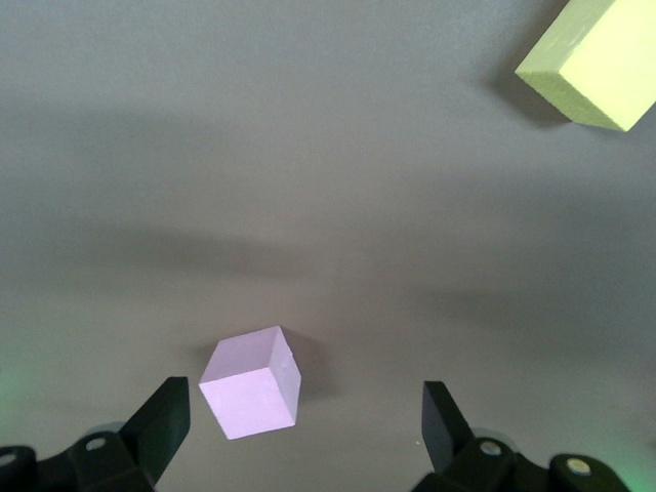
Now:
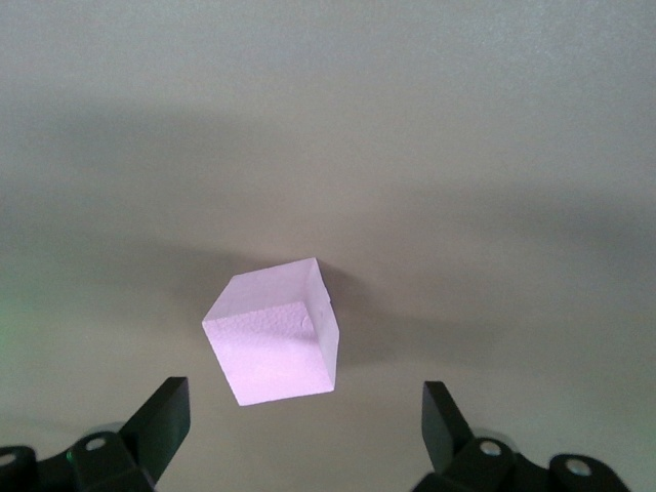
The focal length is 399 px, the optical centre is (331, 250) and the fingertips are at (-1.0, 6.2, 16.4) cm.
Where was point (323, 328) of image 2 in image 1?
[286, 380]
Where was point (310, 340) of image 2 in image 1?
[275, 392]
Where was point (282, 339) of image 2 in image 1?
[255, 393]
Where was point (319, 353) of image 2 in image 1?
[282, 400]
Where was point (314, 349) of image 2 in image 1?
[278, 397]
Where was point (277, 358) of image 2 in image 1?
[253, 405]
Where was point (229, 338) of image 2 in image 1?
[218, 394]
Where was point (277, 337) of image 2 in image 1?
[252, 392]
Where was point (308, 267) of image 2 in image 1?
[273, 333]
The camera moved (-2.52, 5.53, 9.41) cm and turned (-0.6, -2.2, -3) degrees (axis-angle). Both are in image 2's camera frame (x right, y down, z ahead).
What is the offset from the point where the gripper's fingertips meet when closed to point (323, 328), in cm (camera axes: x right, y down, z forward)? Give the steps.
In image 1: (286, 380)
Lens distortion: small
With the camera's turn undone = (286, 380) rotated by (0.6, 2.2, 3) degrees = (295, 373)
Disparity in y = 373 - 328 = 45 px
Pixels from centre = 373 - 250 = 123 px
Depth = (focal length * move down - pixels from centre * move ahead) / disparity = (399 * 5.53 - 123 * 9.41) / 45 = (2206.47 - 1157.43) / 45 = 1049.04 / 45 = 23.3 cm
Right of the camera = (x - centre x) * depth / focal length = (323 - 331) * 23.3 / 399 = -0.5 cm
Down from the camera = (y - centre y) * depth / focal length = (328 - 250) * 23.3 / 399 = 4.6 cm
From the fingertips = (right, down, depth) - fingertips = (-0.5, 4.6, 23.3) - (-1.0, 6.2, 16.4) = (0.5, -1.6, 6.9) cm
Between the fingers? no
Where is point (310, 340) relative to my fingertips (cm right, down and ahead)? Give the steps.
In image 1: (275, 392)
Lens distortion: small
With the camera's turn undone = (275, 392) rotated by (0.6, 2.2, 3) degrees = (284, 384)
Disparity in y = 384 - 340 = 44 px
Pixels from centre = 384 - 250 = 134 px
Depth = (focal length * move down - pixels from centre * move ahead) / disparity = (399 * 5.53 - 134 * 9.41) / 44 = (2206.47 - 1260.94) / 44 = 945.53 / 44 = 21.5 cm
Right of the camera = (x - centre x) * depth / focal length = (310 - 331) * 21.5 / 399 = -1.1 cm
Down from the camera = (y - centre y) * depth / focal length = (340 - 250) * 21.5 / 399 = 4.8 cm
From the fingertips = (right, down, depth) - fingertips = (-1.1, 4.8, 21.5) - (-1.0, 6.2, 16.4) = (-0.1, -1.4, 5.1) cm
Between the fingers? no
